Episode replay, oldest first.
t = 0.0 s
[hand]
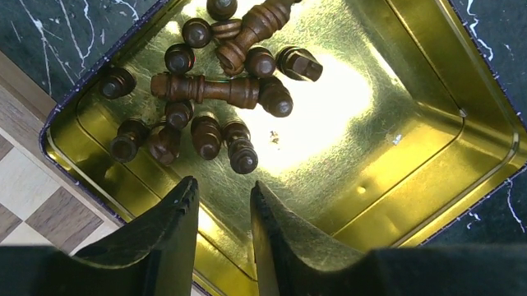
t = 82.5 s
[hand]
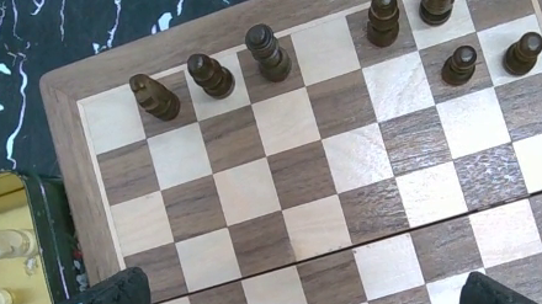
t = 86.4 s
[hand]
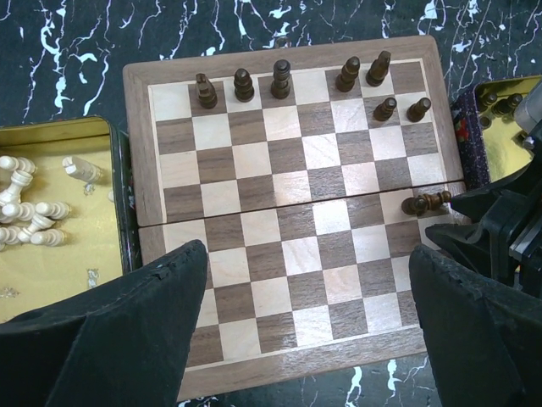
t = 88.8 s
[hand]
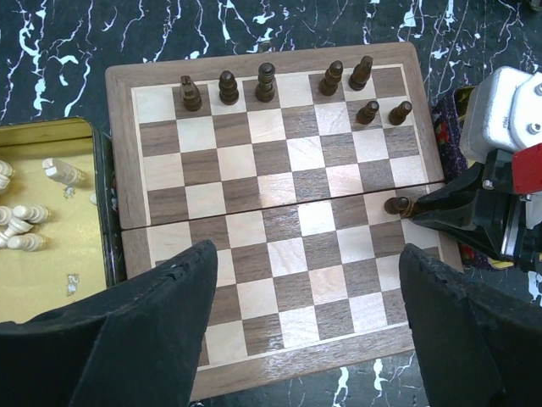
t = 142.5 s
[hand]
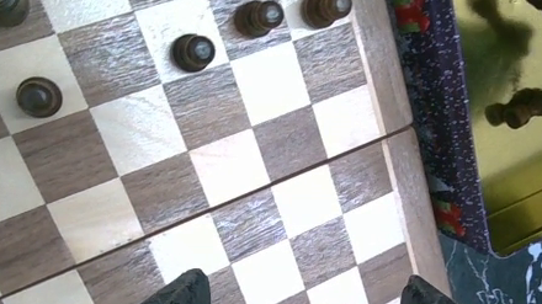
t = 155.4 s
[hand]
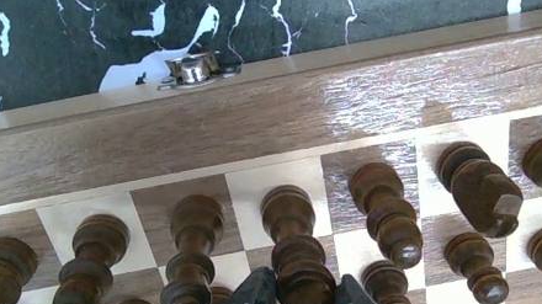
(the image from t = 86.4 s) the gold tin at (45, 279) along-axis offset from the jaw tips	6.9 cm.
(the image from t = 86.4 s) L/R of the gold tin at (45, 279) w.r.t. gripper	Left.
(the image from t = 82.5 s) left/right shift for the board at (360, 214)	Right 2.7 cm.
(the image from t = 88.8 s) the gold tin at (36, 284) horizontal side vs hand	Left.
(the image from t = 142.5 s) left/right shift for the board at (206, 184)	Left 4.5 cm.
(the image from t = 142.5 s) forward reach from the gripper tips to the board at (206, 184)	8.3 cm.
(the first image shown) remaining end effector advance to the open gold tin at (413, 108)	6.8 cm.
